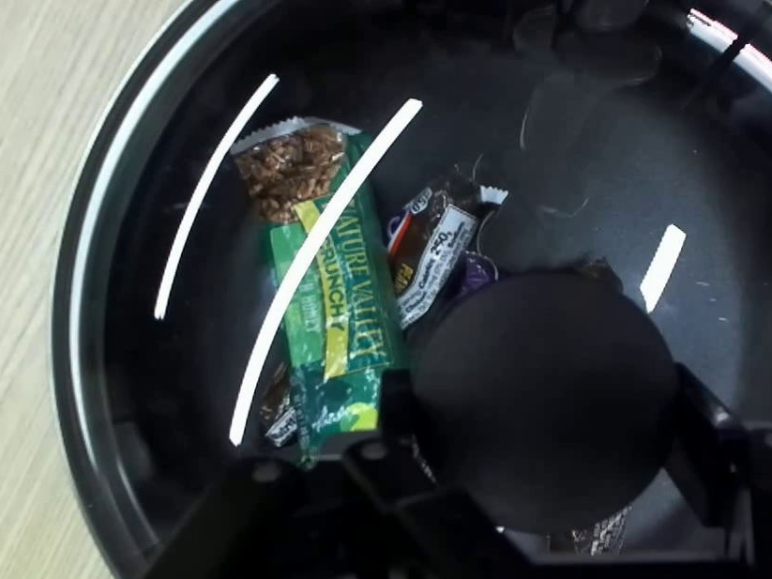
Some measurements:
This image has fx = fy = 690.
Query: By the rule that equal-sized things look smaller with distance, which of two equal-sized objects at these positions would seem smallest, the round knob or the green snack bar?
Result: The green snack bar.
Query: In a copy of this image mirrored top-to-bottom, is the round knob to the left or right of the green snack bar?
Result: Right.
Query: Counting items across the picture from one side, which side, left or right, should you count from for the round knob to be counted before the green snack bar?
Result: Right.
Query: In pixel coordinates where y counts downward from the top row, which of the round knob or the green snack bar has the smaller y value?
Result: The green snack bar.
